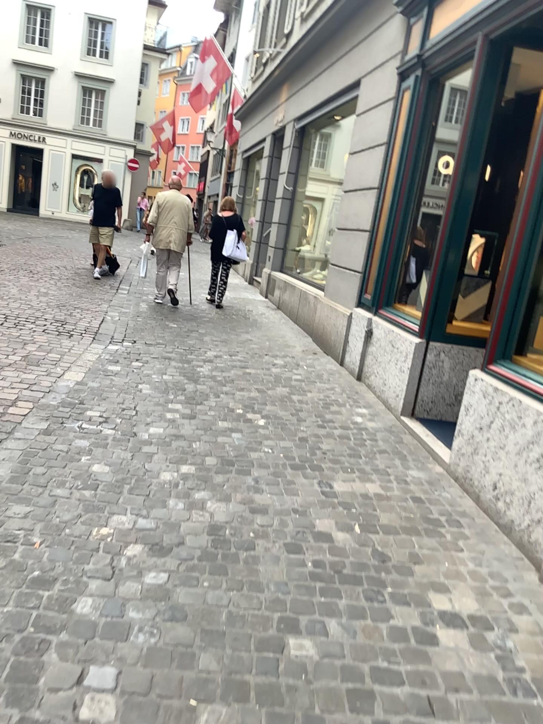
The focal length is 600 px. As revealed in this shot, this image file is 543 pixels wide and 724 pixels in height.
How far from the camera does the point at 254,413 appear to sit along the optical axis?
14.0 ft

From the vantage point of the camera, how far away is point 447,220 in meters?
4.35

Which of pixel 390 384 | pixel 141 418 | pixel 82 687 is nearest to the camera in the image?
pixel 82 687

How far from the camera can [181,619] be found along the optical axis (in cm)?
204

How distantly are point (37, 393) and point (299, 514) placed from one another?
6.81 ft

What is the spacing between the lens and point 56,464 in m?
3.03

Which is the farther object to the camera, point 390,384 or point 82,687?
point 390,384

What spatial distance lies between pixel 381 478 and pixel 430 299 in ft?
5.44

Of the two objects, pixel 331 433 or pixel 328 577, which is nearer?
pixel 328 577

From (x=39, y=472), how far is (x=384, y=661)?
5.95 ft

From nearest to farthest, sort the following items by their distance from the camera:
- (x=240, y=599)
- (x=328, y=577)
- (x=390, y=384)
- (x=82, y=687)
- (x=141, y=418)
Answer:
(x=82, y=687) < (x=240, y=599) < (x=328, y=577) < (x=141, y=418) < (x=390, y=384)

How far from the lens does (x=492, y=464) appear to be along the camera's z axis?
3.15 metres

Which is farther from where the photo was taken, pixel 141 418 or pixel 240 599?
pixel 141 418

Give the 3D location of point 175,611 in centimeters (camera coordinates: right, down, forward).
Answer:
(-33, 89, 207)

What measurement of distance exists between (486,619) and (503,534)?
29.5 inches

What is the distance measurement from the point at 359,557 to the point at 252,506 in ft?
1.92

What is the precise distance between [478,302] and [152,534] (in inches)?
112

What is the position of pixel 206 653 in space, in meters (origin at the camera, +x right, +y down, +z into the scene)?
(-0.20, 0.95, 1.90)

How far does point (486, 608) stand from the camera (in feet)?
7.73

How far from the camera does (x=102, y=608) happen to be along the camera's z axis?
2.03m

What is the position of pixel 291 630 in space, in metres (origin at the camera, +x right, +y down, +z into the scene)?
(0.07, 0.95, 2.06)

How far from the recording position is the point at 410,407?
4.52m

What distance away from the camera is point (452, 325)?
4363 millimetres
